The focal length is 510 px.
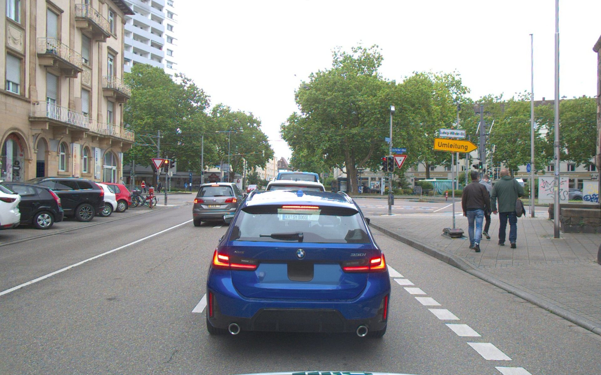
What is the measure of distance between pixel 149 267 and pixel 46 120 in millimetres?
22115

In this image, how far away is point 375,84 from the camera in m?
70.6

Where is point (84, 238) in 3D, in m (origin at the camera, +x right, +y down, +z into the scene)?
(-6.57, 1.53, 15.06)

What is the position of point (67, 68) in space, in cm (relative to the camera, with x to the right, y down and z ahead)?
(-1466, -683, 3108)

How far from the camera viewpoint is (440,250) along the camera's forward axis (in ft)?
38.0

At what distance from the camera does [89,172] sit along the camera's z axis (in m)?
36.4

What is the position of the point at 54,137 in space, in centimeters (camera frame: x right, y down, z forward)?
(-1517, -267, 3053)

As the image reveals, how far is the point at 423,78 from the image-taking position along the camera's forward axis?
244 ft

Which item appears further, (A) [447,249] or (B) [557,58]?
(B) [557,58]

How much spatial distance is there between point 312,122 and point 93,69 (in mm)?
39044

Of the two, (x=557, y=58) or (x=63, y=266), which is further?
(x=557, y=58)

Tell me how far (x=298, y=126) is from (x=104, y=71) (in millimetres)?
36104

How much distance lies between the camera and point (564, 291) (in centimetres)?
743

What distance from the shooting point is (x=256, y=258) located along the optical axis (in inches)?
168

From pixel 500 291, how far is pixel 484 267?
1967 millimetres

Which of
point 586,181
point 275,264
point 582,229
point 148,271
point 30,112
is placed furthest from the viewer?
point 586,181

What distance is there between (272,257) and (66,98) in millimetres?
32486

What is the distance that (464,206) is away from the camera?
38.6ft

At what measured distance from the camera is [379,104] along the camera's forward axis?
6850 cm

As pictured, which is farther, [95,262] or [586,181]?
[586,181]

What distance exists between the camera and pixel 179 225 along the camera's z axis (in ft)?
63.2

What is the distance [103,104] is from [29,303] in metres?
35.2

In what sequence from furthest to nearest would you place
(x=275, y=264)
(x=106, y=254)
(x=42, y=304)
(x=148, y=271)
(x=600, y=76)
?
(x=600, y=76) > (x=106, y=254) > (x=148, y=271) > (x=42, y=304) > (x=275, y=264)
